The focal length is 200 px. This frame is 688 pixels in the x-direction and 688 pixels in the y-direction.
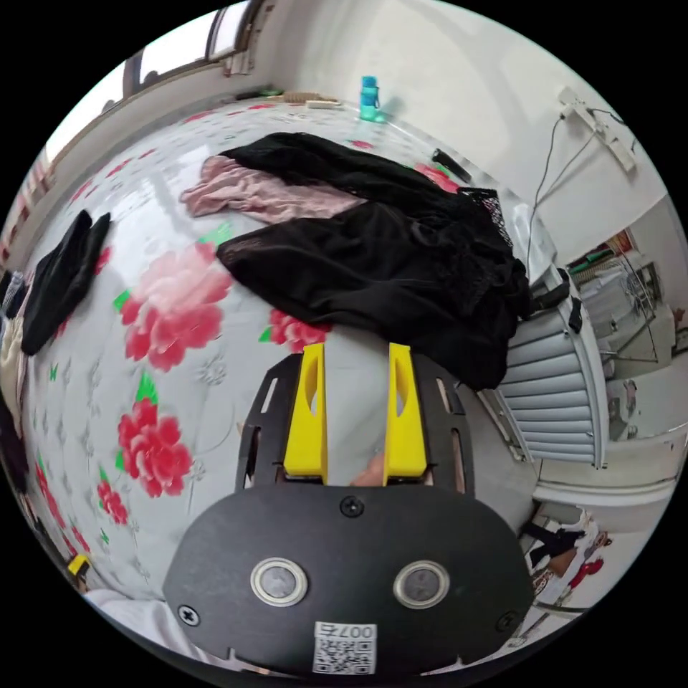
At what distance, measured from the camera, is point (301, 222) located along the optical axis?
28.5 cm

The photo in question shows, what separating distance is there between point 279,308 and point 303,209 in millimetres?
206

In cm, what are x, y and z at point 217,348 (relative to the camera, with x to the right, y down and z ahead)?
(-17.2, -0.4, 23.9)

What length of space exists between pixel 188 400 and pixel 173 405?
0.03m

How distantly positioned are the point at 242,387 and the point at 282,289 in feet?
0.47

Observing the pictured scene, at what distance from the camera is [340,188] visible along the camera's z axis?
0.35 meters

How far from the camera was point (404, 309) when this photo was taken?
0.842ft

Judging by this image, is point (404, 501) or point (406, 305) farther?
point (406, 305)

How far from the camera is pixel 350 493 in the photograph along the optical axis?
0.155 ft

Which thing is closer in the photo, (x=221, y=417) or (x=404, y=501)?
(x=404, y=501)

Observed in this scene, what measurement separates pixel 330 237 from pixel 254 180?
0.24 m

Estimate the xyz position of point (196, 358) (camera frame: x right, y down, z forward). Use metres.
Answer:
(-0.201, 0.010, 0.228)

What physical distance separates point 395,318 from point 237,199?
38.0 centimetres

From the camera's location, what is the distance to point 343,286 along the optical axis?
0.921ft

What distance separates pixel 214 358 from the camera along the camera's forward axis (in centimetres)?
23.5

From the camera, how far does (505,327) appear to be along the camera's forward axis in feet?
0.89

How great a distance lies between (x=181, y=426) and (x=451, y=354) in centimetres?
38.4

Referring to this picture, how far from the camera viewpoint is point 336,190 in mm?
354

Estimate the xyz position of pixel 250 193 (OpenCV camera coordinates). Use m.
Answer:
(-0.186, -0.311, 0.295)

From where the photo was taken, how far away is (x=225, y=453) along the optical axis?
0.21 metres
